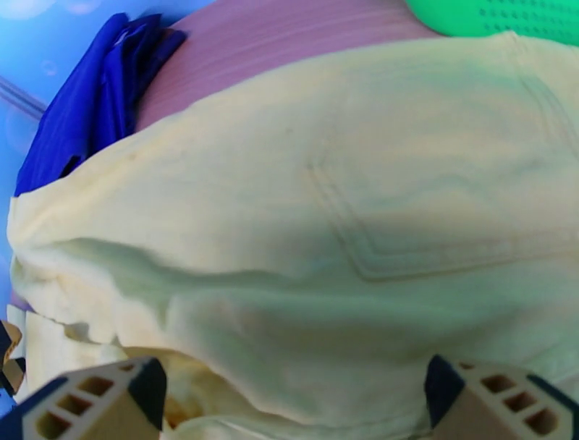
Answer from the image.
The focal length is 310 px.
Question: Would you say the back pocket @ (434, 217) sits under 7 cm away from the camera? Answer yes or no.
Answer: No

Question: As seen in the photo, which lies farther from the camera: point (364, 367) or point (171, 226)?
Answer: Point (171, 226)

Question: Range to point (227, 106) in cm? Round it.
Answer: 20 cm

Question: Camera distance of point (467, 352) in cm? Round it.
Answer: 9 cm

